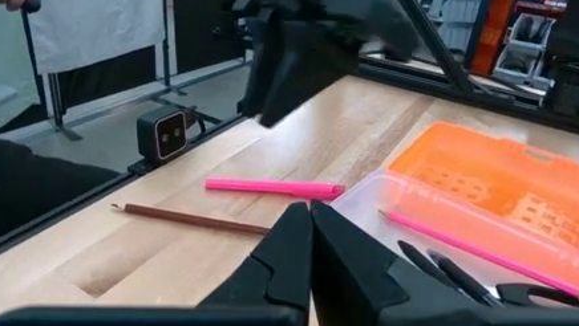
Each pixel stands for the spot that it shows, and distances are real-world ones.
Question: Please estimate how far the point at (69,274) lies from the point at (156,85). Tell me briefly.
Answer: 8.1 feet

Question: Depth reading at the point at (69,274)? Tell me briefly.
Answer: Roughly 1.0 feet.

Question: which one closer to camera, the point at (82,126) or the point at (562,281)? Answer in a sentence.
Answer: It's the point at (562,281).

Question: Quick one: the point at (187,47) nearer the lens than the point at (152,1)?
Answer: no

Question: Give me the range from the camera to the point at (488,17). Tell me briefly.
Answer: Approximately 7.5 feet.

